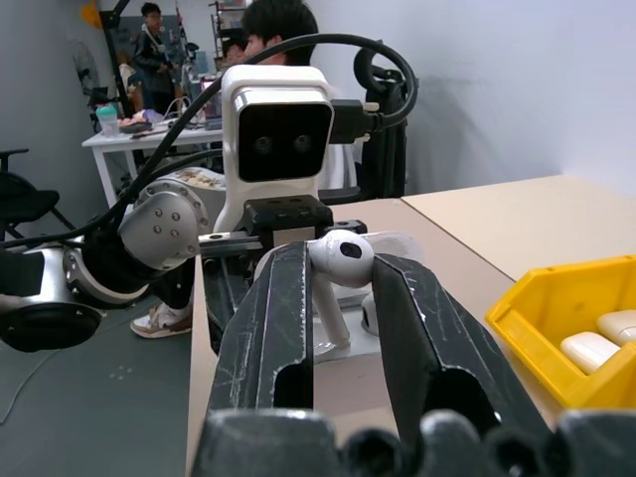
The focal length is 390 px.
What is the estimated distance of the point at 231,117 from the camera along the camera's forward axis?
0.551 feet

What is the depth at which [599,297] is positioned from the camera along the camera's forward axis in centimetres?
37.3

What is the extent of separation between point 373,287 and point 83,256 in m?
0.248

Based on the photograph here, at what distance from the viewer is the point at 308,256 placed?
0.093 metres

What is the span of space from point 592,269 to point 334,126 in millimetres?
311

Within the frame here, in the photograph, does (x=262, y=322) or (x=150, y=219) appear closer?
(x=262, y=322)

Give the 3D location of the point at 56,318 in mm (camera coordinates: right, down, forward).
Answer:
(-179, 58, 273)

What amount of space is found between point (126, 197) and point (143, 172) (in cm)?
2.2

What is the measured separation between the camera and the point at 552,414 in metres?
0.291

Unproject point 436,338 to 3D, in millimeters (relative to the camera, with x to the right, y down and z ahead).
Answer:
(20, 17, 64)

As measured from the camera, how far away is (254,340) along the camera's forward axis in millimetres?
62

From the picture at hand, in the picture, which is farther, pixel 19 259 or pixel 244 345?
pixel 19 259

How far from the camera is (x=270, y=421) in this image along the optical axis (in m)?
0.048

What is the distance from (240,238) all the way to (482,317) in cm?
31.8

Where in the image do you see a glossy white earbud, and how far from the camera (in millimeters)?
[340, 260], 96 millimeters

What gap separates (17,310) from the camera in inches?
10.35

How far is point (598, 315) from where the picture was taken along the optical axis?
377 mm

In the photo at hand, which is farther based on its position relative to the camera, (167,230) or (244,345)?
(167,230)
